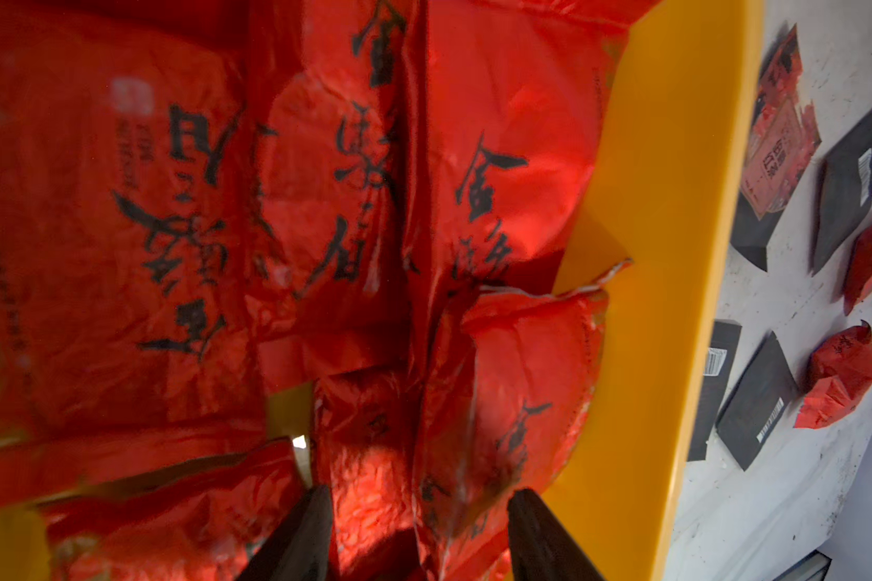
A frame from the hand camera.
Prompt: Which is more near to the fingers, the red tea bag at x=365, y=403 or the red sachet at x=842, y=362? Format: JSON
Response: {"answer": "red tea bag"}

